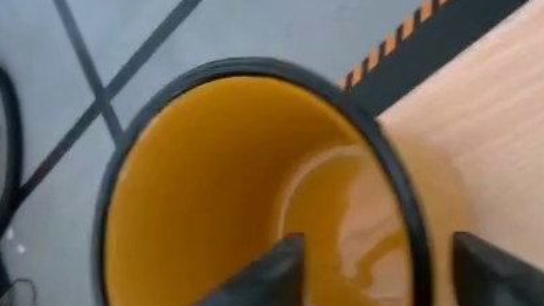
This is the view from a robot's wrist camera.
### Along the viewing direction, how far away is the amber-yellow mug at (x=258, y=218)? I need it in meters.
Somewhere near 0.185 meters.

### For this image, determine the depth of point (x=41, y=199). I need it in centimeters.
Around 215.9 centimeters.

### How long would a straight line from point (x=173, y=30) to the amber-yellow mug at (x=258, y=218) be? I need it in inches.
My estimate is 64.8 inches.

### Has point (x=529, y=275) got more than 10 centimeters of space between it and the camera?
no

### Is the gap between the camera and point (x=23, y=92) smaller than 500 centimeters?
yes

